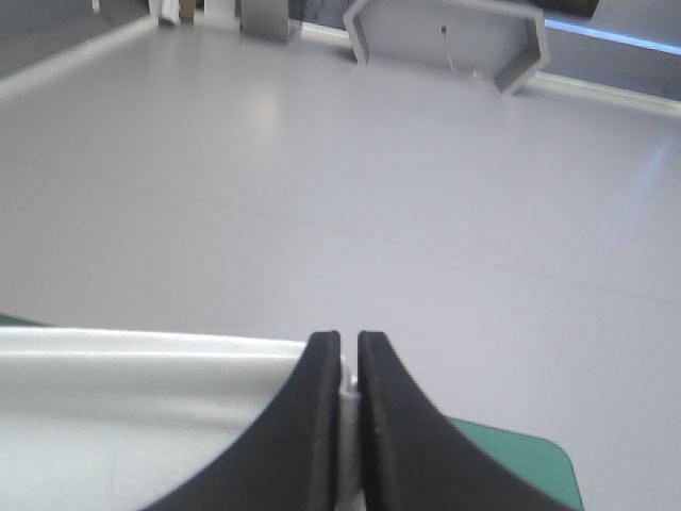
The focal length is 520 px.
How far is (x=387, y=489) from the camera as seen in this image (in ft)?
0.211

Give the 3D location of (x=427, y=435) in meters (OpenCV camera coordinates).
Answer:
(0.013, 0.030, 0.077)

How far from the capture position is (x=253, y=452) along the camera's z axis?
73mm

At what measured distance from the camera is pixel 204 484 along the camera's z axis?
0.065 m

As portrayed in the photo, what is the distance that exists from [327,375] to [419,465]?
31 mm

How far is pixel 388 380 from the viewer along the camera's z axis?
0.095 metres

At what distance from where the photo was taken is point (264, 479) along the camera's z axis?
0.215ft

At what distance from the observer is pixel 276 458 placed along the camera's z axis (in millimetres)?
71

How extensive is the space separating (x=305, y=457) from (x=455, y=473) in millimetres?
20

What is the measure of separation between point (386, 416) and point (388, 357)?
21 mm

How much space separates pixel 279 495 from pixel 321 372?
0.120 feet

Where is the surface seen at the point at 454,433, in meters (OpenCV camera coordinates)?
(0.017, 0.030, 0.077)

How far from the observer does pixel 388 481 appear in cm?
6.6

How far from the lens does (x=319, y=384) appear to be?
0.305 feet

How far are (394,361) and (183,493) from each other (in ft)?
0.158

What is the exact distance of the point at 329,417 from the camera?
0.086 m

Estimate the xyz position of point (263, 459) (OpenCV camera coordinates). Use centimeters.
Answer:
(-1.0, 3.1, 7.1)
